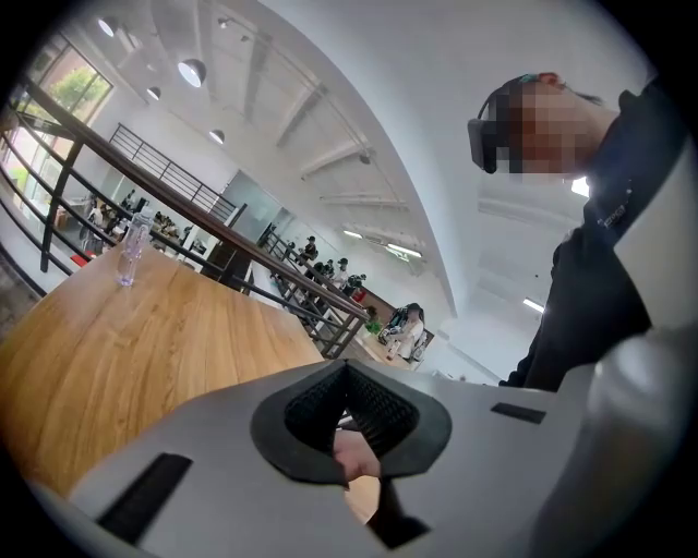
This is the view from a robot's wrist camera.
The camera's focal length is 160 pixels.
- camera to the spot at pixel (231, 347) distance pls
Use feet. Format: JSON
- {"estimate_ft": 1.4}
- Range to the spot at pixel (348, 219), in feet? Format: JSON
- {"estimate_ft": 19.9}
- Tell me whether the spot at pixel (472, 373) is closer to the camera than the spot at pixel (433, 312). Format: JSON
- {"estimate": true}
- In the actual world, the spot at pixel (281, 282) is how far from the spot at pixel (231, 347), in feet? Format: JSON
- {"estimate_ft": 10.7}
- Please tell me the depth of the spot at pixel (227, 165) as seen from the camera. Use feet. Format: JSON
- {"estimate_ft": 13.0}
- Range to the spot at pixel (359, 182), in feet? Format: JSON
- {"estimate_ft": 12.9}
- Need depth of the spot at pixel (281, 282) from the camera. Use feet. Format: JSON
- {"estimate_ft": 11.5}
